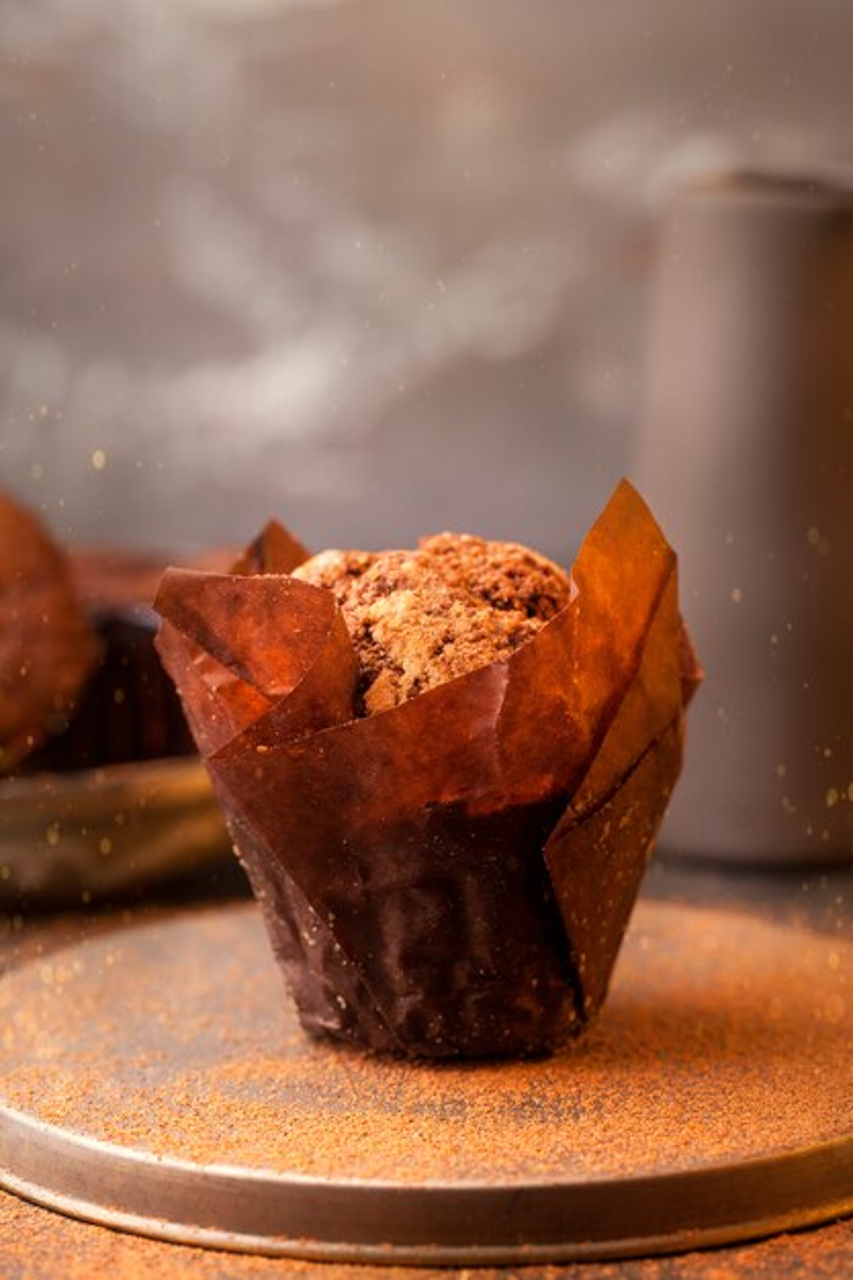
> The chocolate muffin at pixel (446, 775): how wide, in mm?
Edge to edge, the chocolate muffin at pixel (446, 775) spans 75 millimetres.
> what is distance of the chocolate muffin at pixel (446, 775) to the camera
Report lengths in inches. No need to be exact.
The range from the camera to the chocolate muffin at pixel (446, 775) is 16 inches.
